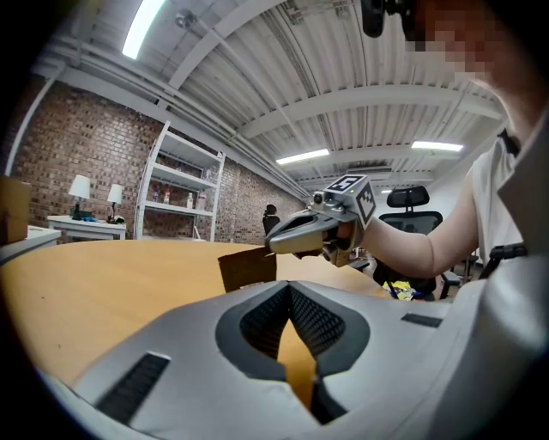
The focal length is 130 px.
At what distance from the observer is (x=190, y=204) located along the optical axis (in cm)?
142.2

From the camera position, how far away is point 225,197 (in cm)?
252.3

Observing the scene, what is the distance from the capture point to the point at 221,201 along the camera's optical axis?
8.041 feet

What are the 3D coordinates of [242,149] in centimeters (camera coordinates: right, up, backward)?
(-91.5, 147.1, -258.9)

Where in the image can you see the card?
[247,269]

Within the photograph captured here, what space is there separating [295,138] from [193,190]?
94.11 inches

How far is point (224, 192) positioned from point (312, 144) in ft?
7.68

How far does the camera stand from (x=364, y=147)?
2718 millimetres

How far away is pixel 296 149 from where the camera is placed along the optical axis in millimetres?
3177

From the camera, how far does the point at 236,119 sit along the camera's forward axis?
7.022ft

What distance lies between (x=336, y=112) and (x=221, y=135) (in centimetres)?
216.5

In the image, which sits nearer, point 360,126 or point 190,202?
point 190,202

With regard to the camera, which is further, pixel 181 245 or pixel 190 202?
pixel 190 202

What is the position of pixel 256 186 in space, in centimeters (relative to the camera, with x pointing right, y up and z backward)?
(-74.3, 80.4, -335.5)

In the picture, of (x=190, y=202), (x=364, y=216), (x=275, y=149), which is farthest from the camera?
(x=275, y=149)

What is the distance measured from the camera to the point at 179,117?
60.20 inches

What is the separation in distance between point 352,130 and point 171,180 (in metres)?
3.41

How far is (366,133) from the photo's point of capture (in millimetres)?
2271
